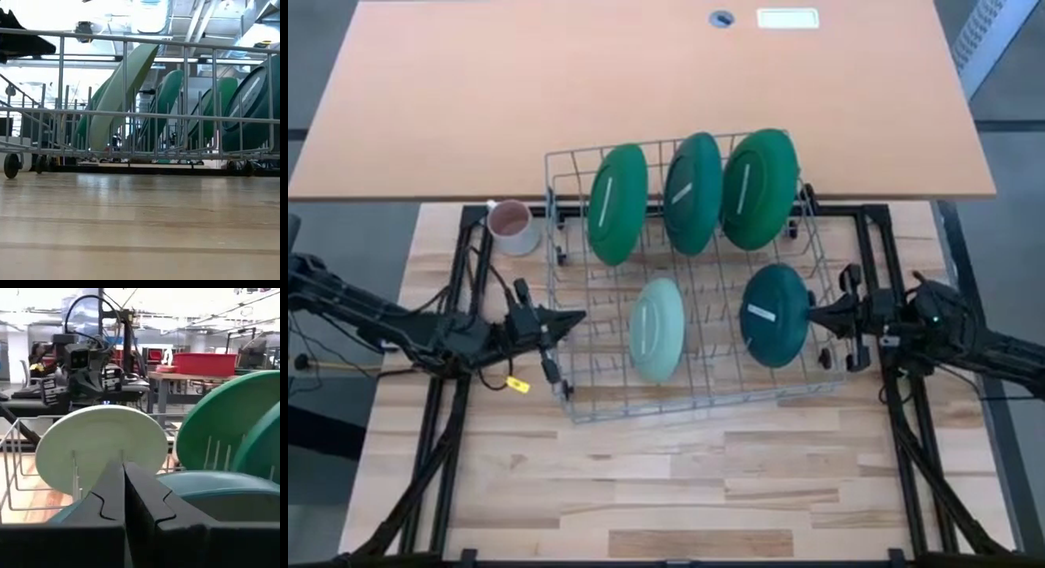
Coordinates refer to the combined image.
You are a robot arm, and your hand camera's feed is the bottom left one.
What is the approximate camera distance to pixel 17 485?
0.464m

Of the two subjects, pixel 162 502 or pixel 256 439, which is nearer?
pixel 162 502

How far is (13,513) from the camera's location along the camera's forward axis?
0.380 meters

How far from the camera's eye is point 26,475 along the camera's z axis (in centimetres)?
50.0

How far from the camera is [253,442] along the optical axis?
1.128 feet

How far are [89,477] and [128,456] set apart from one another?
73mm

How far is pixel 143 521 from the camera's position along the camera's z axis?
0.072 metres

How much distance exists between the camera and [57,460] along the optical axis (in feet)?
1.225

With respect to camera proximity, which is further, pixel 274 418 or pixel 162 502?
pixel 274 418

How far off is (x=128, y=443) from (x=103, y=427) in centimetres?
5.3

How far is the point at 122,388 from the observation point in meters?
0.588

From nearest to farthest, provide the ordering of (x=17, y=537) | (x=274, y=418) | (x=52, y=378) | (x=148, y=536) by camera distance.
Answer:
(x=17, y=537) < (x=148, y=536) < (x=274, y=418) < (x=52, y=378)

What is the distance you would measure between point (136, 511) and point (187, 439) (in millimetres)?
445

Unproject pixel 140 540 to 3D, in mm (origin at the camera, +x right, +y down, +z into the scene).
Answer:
(0, 34, 76)

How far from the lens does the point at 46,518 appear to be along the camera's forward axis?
1.244ft

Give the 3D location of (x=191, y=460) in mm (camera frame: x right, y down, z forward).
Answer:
(104, 69, 543)

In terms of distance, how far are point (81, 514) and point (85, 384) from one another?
1.580ft
